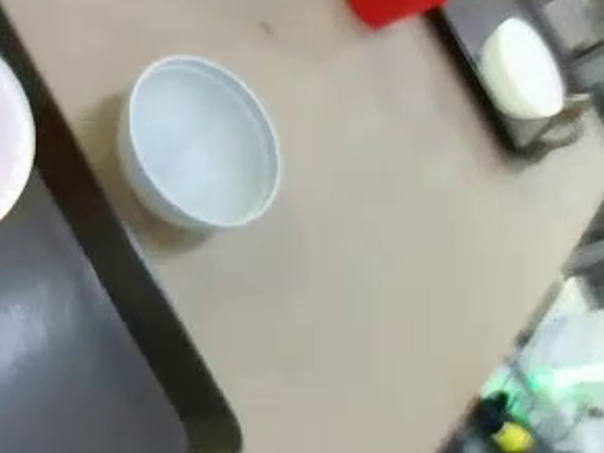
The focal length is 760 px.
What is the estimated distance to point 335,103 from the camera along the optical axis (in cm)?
64.6

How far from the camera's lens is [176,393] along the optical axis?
43.7 cm

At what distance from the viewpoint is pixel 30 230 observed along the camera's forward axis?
418 millimetres

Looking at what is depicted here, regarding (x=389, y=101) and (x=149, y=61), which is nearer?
(x=149, y=61)

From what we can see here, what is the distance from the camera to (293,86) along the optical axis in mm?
618

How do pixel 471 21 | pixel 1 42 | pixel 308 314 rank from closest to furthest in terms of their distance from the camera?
pixel 1 42 → pixel 308 314 → pixel 471 21

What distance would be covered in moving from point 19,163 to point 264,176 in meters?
0.230

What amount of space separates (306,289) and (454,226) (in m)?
0.214

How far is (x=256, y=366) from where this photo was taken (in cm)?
50.4

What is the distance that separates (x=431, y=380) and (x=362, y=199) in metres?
0.161

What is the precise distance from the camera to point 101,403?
424 mm

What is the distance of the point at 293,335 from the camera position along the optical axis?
53.4cm

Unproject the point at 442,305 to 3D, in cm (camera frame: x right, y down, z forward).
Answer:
(12.4, 6.8, 65.8)

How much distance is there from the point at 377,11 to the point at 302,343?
33.2cm

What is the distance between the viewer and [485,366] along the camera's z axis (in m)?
0.677

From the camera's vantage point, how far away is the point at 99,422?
41.8cm

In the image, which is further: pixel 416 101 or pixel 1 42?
pixel 416 101

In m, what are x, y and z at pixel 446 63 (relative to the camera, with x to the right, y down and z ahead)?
(0.158, -0.173, 0.796)

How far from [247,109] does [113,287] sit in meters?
0.159

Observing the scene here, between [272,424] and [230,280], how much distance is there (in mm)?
101

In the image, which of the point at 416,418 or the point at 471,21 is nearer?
the point at 416,418

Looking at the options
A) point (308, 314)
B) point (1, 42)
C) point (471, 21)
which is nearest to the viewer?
point (1, 42)

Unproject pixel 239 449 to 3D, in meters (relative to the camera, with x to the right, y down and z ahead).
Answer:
(-0.034, 0.131, 0.431)
